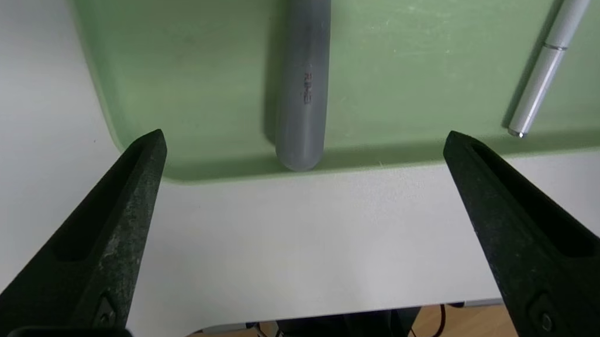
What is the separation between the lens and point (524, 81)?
197 mm

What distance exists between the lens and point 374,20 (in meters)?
0.17

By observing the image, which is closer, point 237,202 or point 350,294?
point 237,202

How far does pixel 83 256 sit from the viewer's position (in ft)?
0.24

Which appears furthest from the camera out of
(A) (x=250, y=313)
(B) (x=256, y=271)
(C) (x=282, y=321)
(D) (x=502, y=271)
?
(C) (x=282, y=321)

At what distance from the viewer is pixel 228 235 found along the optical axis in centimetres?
23.0

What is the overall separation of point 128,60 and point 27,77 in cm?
4.9

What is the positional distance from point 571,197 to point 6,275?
0.36 metres

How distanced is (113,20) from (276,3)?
7.1 cm

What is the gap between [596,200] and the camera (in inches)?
9.94

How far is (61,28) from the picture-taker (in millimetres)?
153

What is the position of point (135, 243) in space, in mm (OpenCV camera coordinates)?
(-42, 19, 93)

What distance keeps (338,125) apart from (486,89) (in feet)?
0.25

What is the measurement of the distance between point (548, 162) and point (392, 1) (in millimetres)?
141

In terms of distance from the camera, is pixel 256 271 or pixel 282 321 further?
pixel 282 321

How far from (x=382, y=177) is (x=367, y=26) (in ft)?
0.29

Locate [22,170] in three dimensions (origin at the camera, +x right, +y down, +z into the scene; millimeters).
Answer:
(-147, 1, 188)

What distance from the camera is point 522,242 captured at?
0.09 meters

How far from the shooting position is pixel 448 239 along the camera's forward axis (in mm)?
258

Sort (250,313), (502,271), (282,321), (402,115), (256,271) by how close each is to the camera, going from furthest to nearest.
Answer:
(282,321), (250,313), (256,271), (402,115), (502,271)

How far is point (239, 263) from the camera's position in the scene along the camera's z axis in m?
0.25

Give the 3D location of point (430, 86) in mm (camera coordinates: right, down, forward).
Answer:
(65, -41, 192)

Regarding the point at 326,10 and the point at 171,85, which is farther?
the point at 171,85
